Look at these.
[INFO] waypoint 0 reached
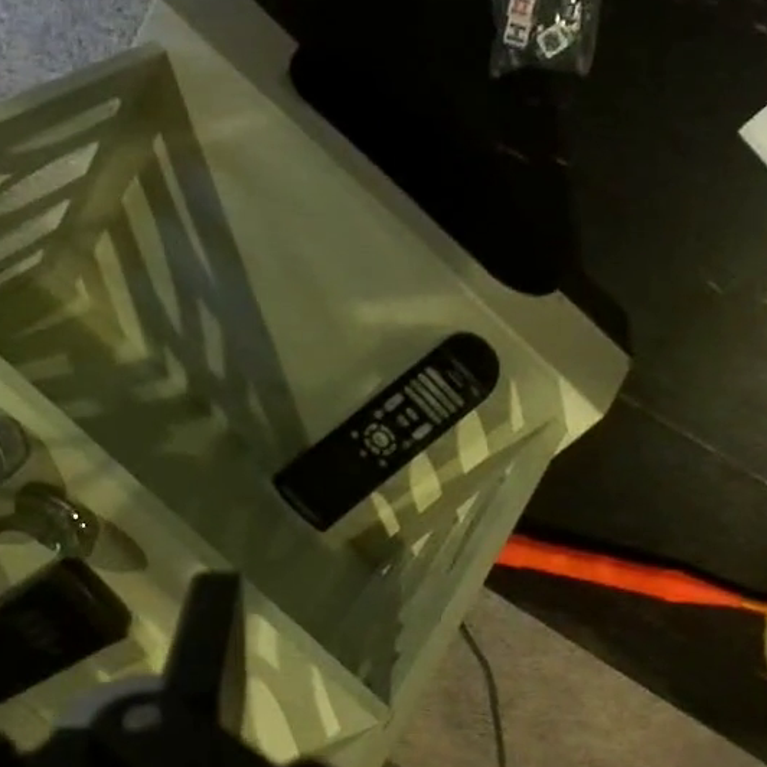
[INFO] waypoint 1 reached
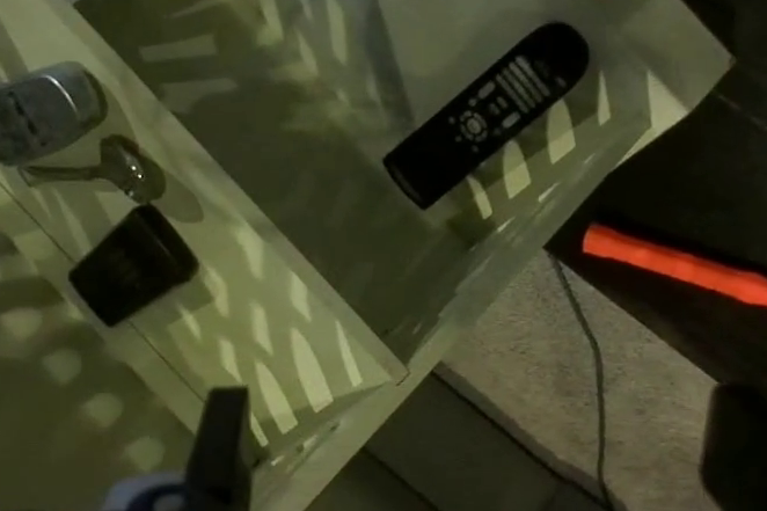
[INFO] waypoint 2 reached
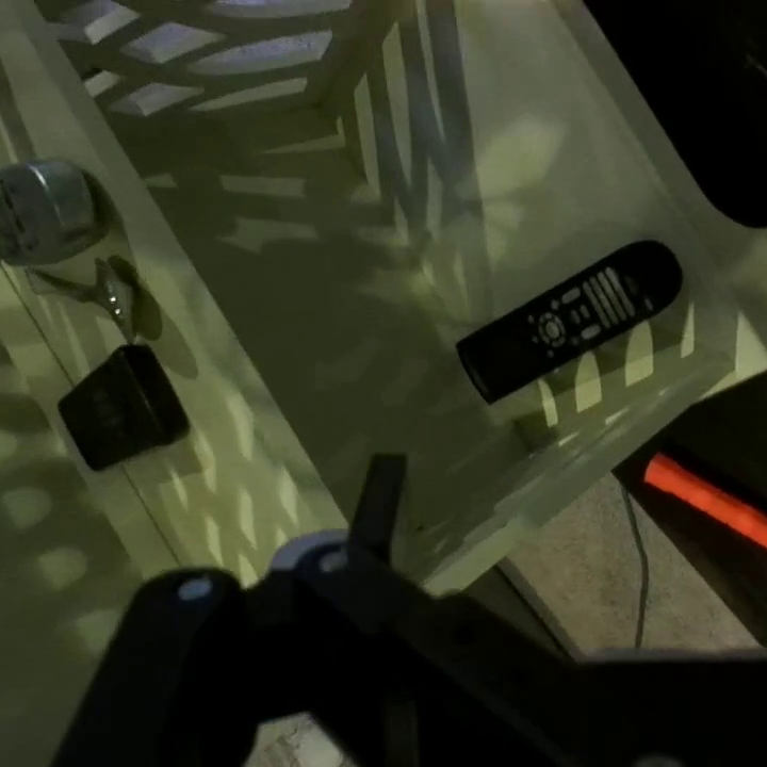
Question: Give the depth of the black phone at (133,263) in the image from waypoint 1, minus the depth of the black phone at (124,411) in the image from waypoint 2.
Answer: 13.2 centimeters

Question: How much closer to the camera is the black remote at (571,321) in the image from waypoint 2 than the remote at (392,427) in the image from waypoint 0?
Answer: 20.7 centimeters

